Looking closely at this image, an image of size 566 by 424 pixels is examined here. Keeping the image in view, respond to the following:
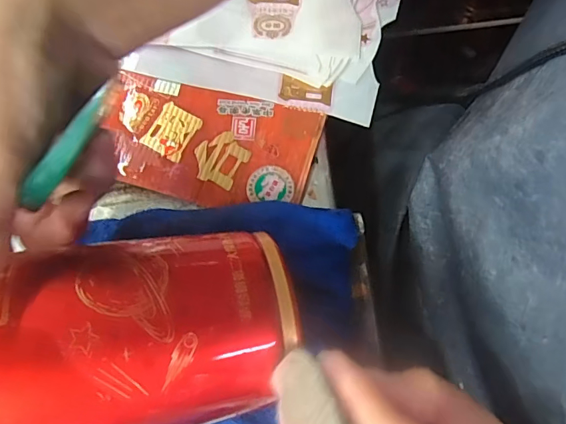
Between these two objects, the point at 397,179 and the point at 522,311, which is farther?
the point at 397,179

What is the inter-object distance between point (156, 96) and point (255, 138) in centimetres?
6.7

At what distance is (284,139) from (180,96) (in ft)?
0.231

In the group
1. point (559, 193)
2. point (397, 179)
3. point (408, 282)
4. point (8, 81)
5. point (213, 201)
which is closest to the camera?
point (8, 81)

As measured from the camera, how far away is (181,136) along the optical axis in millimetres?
276

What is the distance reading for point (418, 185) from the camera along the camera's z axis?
0.274 meters

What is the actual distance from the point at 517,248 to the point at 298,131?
0.455 feet

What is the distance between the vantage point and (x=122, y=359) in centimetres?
14.8

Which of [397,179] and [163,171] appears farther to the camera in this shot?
[397,179]

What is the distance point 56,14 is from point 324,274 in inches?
6.13

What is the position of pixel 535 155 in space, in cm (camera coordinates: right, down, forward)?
(10.5, -2.4, 18.5)

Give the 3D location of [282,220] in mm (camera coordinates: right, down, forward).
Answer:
(0, 4, 221)

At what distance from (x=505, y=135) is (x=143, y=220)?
188mm

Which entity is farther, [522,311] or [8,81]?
[522,311]

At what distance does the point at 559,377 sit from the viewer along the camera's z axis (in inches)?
6.55

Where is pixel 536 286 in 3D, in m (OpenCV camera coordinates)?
(0.106, 0.031, 0.185)

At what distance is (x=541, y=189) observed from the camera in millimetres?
182

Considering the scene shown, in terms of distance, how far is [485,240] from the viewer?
0.210 metres

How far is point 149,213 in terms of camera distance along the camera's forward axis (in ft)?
0.847

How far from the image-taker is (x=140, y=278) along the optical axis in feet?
0.526

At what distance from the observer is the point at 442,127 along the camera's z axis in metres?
0.352

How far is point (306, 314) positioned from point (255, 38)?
0.174 meters

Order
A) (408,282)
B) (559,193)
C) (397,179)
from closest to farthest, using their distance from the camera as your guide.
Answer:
(559,193) < (408,282) < (397,179)
